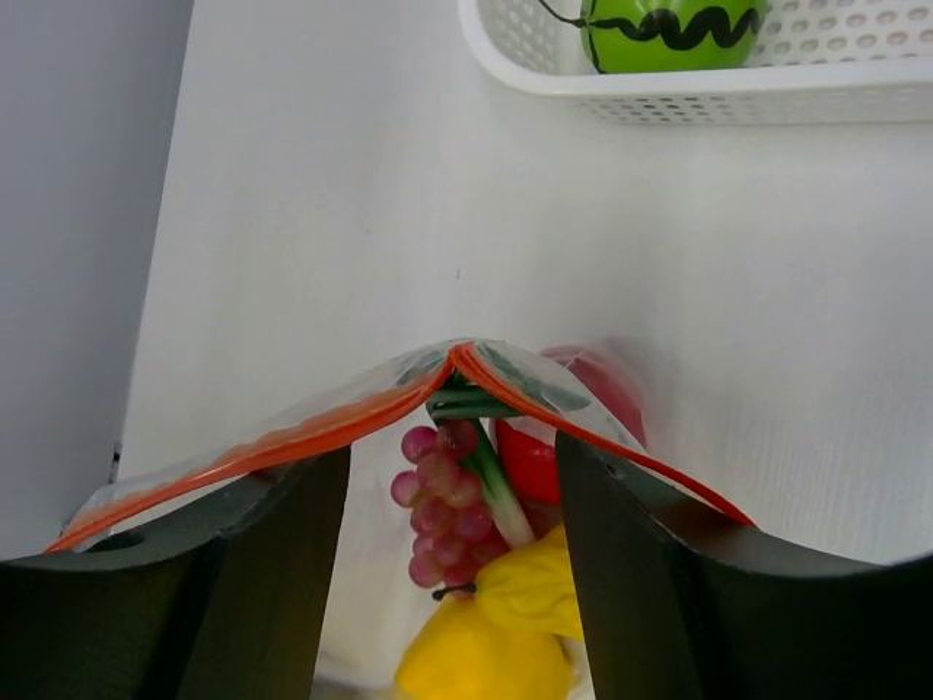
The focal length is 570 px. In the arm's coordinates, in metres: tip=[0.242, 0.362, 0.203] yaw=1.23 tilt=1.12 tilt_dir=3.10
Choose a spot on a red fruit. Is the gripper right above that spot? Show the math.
Red fruit: pixel (529, 460)
Going straight down, the gripper lands at: (633, 443)
Gap right in the image: about -0.031 m
Gap up in the image: about -0.008 m
Image right, in the arm's axes = (cos(yaw), sin(yaw)) = (cos(1.23), sin(1.23)) = (0.334, 0.942)
Image up, in the arm's axes = (-sin(yaw), cos(yaw)) = (-0.942, 0.334)
Move = gap right * image right + gap up * image up = -0.031 * (0.334, 0.942) + (-0.008) * (-0.942, 0.334) = (-0.003, -0.032) m
Goal = tip + move = (0.242, 0.362) + (-0.003, -0.032) = (0.239, 0.330) m
Length of the move = sqrt((-0.003)^2 + (-0.032)^2) = 0.032 m
Lined up (within 0.02 m)? 0.032 >= 0.02, so no
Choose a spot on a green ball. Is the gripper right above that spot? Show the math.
Green ball: pixel (630, 35)
Going straight down, the gripper lands at: (633, 443)
Gap right in the image: about 0.027 m
Gap up in the image: about 0.177 m
Image right, in the arm's axes = (cos(yaw), sin(yaw)) = (cos(1.23), sin(1.23)) = (0.334, 0.942)
Image up, in the arm's axes = (-sin(yaw), cos(yaw)) = (-0.942, 0.334)
Move = gap right * image right + gap up * image up = 0.027 * (0.334, 0.942) + 0.177 * (-0.942, 0.334) = (-0.158, 0.085) m
Goal = tip + move = (0.242, 0.362) + (-0.158, 0.085) = (0.084, 0.447) m
Length of the move = sqrt((-0.158)^2 + 0.085^2) = 0.179 m
Lined up (within 0.02 m)? 0.179 >= 0.02, so no
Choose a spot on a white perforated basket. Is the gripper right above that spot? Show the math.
White perforated basket: pixel (821, 40)
Going straight down, the gripper lands at: (633, 443)
Gap right in the image: about 0.103 m
Gap up in the image: about 0.196 m
Image right, in the arm's axes = (cos(yaw), sin(yaw)) = (cos(1.23), sin(1.23)) = (0.334, 0.942)
Image up, in the arm's axes = (-sin(yaw), cos(yaw)) = (-0.942, 0.334)
Move = gap right * image right + gap up * image up = 0.103 * (0.334, 0.942) + 0.196 * (-0.942, 0.334) = (-0.150, 0.162) m
Goal = tip + move = (0.242, 0.362) + (-0.150, 0.162) = (0.092, 0.524) m
Length of the move = sqrt((-0.150)^2 + 0.162^2) = 0.221 m
Lined up (within 0.02 m)? 0.221 >= 0.02, so no
